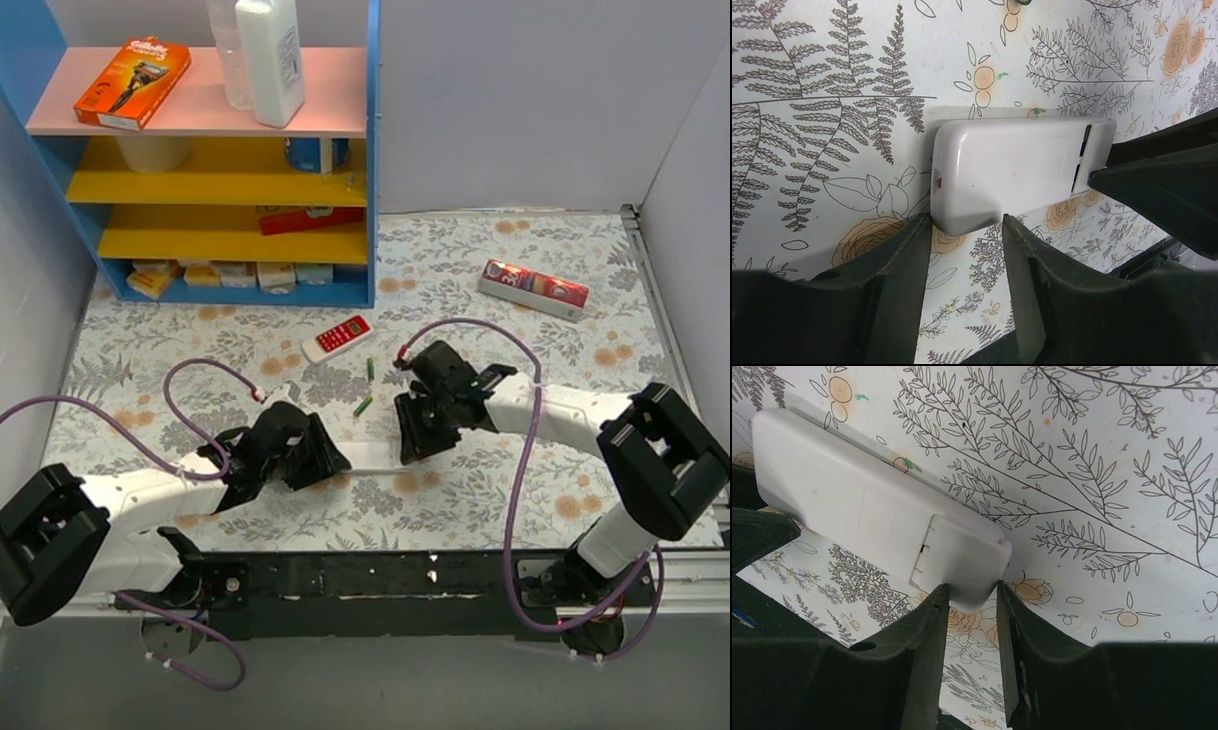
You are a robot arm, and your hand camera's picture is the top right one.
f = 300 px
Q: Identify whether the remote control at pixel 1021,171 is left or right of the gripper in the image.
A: Right.
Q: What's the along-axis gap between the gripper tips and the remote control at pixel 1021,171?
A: 0.021 m.
